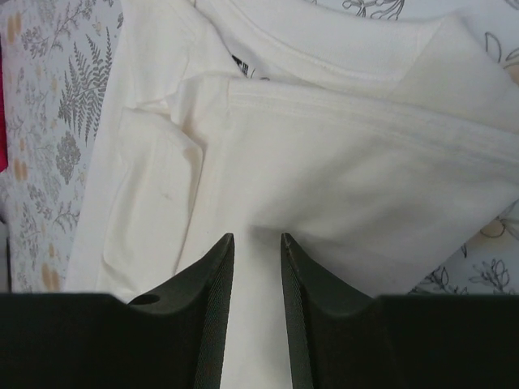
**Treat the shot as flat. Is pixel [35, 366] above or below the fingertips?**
below

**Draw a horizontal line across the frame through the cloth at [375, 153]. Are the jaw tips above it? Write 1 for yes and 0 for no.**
0

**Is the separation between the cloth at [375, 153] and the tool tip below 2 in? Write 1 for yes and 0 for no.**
0

